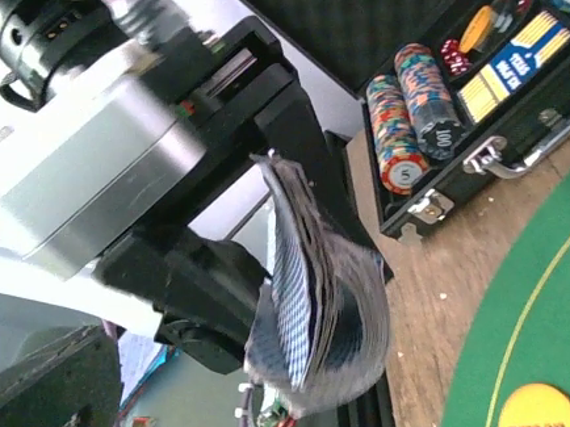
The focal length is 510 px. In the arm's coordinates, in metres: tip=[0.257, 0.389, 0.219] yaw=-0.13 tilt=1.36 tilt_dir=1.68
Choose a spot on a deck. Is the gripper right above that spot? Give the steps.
Deck: pixel (319, 318)
Going straight down, the gripper lands: below the picture
Error right in the picture ~ -0.025 m
Error up in the picture ~ 0.023 m
Picture right, in the arm's axes = (cos(yaw), sin(yaw)) = (cos(-0.13), sin(-0.13)) = (0.992, -0.130)
Picture up, in the arm's axes = (-sin(yaw), cos(yaw)) = (0.130, 0.992)
Move = error right * picture right + error up * picture up = -0.025 * (0.992, -0.130) + 0.023 * (0.130, 0.992) = (-0.022, 0.026) m
New position = tip + move = (0.257, 0.389) + (-0.022, 0.026) = (0.235, 0.415) m
Distance to move = sqrt((-0.022)**2 + 0.026**2) = 0.034 m
Lined up (within 0.02 m)? 0.034 >= 0.02, so no
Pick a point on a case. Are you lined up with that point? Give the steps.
Case: pixel (550, 28)
Going straight down, the gripper lands: below the picture
Error right in the picture ~ 0.030 m
Error up in the picture ~ 0.298 m
Picture right, in the arm's axes = (cos(yaw), sin(yaw)) = (cos(-0.13), sin(-0.13)) = (0.992, -0.130)
Picture up, in the arm's axes = (-sin(yaw), cos(yaw)) = (0.130, 0.992)
Move = error right * picture right + error up * picture up = 0.030 * (0.992, -0.130) + 0.298 * (0.130, 0.992) = (0.068, 0.292) m
New position = tip + move = (0.257, 0.389) + (0.068, 0.292) = (0.325, 0.681) m
Distance to move = sqrt(0.068**2 + 0.292**2) = 0.300 m
Lined up (within 0.02 m)? 0.300 >= 0.02, so no
